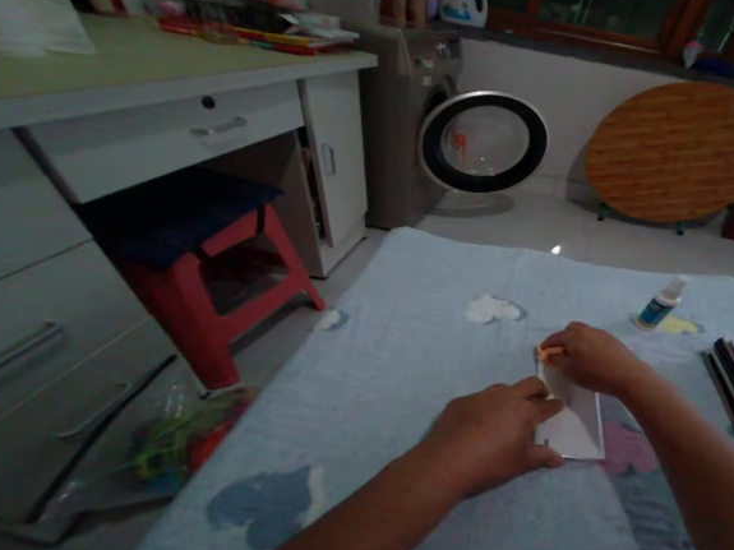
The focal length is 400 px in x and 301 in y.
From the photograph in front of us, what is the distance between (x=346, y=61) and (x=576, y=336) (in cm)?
104.1

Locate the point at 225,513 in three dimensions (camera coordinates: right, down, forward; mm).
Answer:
(-88, 222, 347)

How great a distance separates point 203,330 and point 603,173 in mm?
1690

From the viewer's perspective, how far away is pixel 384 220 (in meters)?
1.59

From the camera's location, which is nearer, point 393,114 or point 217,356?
point 217,356

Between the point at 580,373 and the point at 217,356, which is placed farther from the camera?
the point at 217,356

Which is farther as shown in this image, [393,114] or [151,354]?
[393,114]

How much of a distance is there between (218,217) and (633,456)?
816 mm

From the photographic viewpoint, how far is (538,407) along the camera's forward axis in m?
0.31

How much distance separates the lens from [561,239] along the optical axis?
5.980ft

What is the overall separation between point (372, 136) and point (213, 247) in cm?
71.0

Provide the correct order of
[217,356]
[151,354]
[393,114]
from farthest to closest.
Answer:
1. [393,114]
2. [217,356]
3. [151,354]

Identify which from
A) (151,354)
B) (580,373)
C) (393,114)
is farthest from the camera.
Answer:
(393,114)

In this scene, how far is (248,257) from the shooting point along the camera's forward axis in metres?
1.45

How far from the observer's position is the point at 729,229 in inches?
63.26

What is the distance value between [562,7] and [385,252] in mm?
2672

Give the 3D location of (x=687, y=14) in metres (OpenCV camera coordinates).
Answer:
(1.177, -1.367, 1.155)

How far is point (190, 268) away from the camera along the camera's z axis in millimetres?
877

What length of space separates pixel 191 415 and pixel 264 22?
3.373 ft

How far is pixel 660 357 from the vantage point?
1.328 ft

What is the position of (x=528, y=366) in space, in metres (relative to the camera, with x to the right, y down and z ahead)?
(0.171, 0.137, 0.414)

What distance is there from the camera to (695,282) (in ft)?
1.65

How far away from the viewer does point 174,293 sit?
87.2cm
